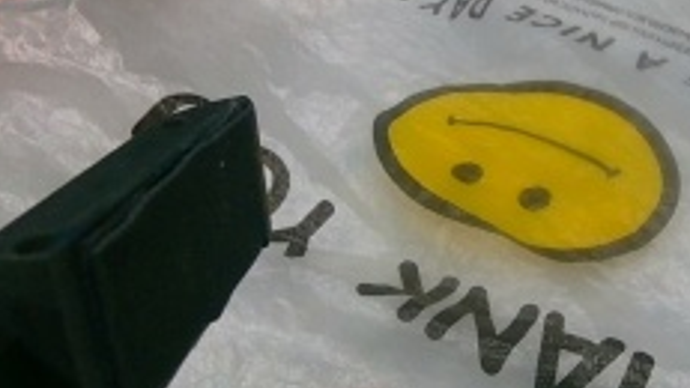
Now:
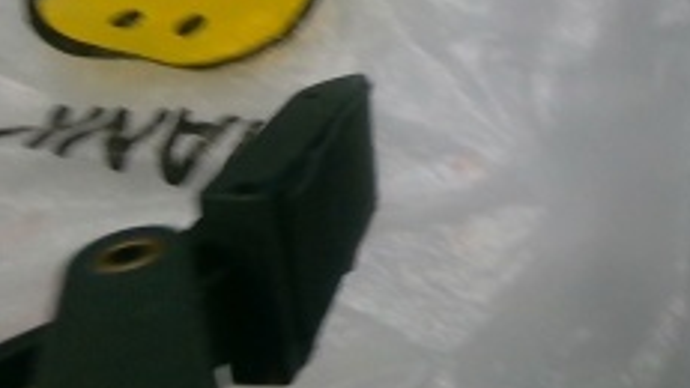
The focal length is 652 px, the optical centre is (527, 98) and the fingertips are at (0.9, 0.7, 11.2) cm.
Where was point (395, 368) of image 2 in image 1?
out of view
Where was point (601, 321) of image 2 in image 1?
out of view
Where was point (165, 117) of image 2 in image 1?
[537, 319]
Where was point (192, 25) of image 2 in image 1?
[538, 199]
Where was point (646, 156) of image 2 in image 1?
out of view
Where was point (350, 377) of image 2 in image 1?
out of view
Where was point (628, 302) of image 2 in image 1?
out of view
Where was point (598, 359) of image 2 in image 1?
out of view
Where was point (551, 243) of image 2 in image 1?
out of view
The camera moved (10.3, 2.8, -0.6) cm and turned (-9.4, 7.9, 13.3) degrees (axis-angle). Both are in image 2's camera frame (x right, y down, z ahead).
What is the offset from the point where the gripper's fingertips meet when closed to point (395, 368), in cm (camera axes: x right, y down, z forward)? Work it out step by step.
Same point in image 1: out of view, so can't triangulate
Depth ≈ 15.2 cm
Right of the camera = (x - centre x) · depth / focal length = (395 - 527) · 15.2 / 652 = -3.1 cm
Down from the camera = (y - centre y) · depth / focal length = (368 - 98) · 15.2 / 652 = 6.3 cm
From the fingertips = (right, down, depth) - fingertips = (-3.1, 6.3, 15.2) - (0.9, 0.7, 11.2) = (-4.0, 5.6, 4.0) cm
Would closing now pinch that exact spot? no
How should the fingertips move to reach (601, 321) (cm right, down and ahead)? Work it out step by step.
Same point in image 1: out of view, so can't triangulate
Depth ≈ 15.6 cm
Right of the camera = (x - centre x) · depth / focal length = (601 - 527) · 15.6 / 652 = 1.8 cm
Down from the camera = (y - centre y) · depth / focal length = (321 - 98) · 15.6 / 652 = 5.3 cm
From the fingertips = (right, down, depth) - fingertips = (1.8, 5.3, 15.6) - (0.9, 0.7, 11.2) = (0.9, 4.6, 4.4) cm
Would closing now pinch that exact spot? no
